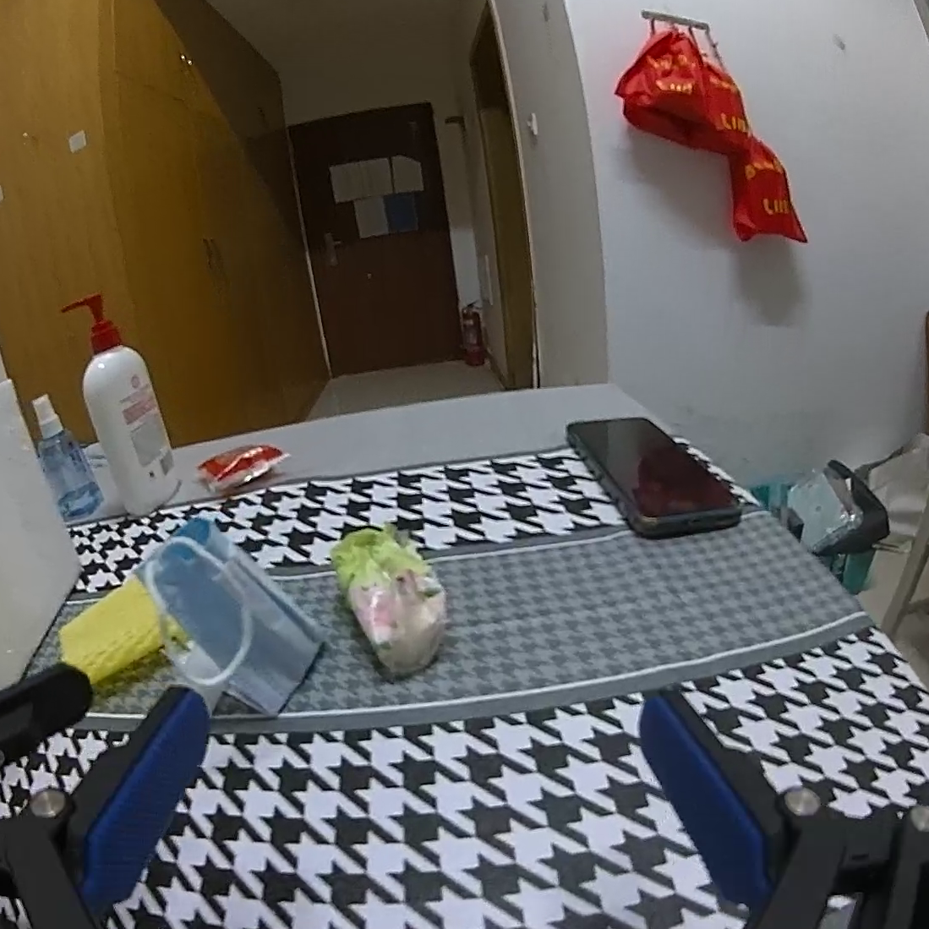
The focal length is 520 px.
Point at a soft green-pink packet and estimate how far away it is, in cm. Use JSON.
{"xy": [395, 602], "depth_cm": 22.3}
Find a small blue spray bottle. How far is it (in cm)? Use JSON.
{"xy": [61, 475], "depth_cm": 42.3}
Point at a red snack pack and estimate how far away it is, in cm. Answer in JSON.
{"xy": [243, 464], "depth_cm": 41.0}
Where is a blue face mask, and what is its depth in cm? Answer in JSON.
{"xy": [232, 623], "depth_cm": 18.5}
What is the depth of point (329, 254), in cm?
333.5
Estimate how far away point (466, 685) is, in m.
0.21
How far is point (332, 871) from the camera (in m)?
0.15
